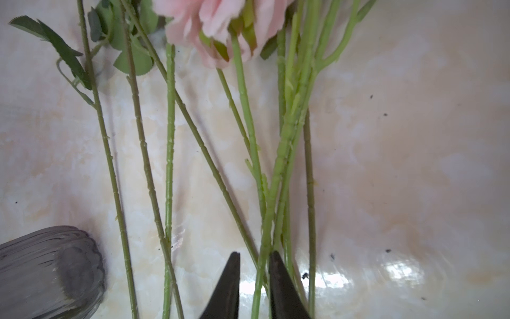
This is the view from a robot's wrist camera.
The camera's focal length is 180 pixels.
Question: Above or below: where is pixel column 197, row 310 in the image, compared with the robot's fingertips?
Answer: below

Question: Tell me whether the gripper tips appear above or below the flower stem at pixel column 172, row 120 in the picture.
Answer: below

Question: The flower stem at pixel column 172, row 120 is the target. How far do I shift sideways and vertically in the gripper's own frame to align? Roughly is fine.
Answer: 7 cm to the left, then 5 cm up

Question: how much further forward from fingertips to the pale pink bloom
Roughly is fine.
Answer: 4 cm

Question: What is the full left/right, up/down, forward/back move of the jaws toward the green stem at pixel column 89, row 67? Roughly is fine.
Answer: 17 cm to the left, then 9 cm up, then 15 cm forward

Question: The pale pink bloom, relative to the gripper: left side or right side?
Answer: left

